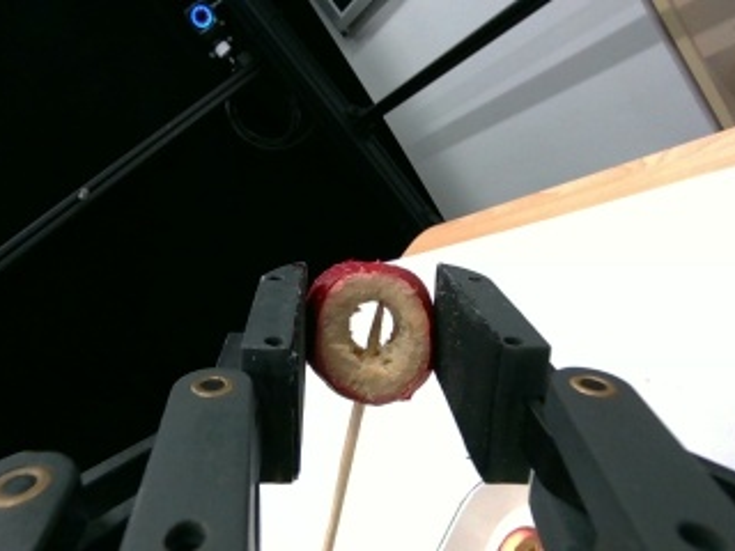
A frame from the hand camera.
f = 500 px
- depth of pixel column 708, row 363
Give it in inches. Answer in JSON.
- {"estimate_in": 9.2}
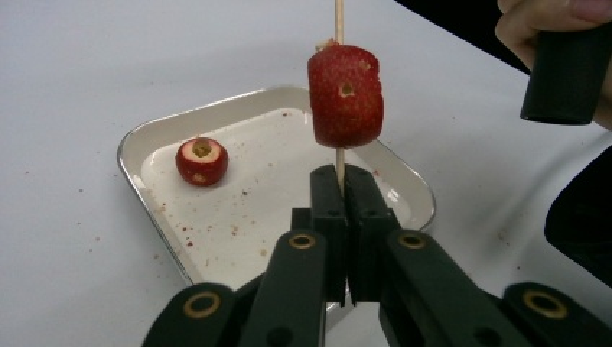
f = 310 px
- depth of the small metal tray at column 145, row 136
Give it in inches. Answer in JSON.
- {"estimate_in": 7.4}
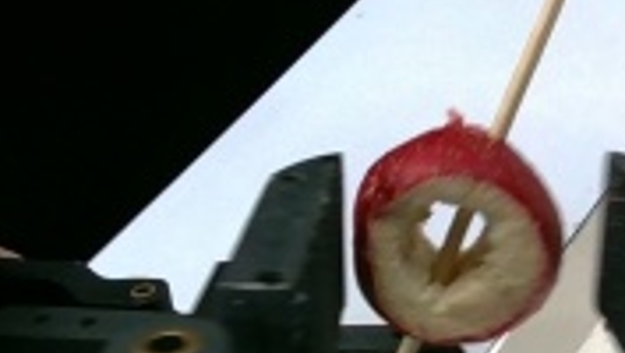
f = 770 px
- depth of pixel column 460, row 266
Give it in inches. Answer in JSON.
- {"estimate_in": 3.3}
